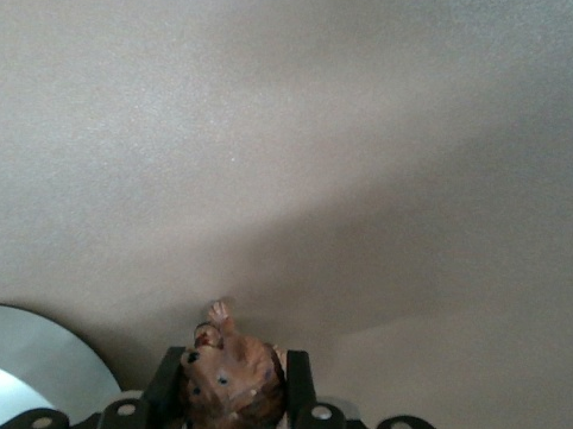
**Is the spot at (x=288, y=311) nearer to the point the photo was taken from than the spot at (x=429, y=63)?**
no

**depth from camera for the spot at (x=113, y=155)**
178 millimeters

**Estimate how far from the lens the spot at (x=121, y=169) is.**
179 millimeters

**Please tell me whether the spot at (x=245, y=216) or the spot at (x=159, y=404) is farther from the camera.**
the spot at (x=245, y=216)

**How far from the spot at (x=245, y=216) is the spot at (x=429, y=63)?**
88 millimeters

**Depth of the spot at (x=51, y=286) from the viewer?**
195 millimeters

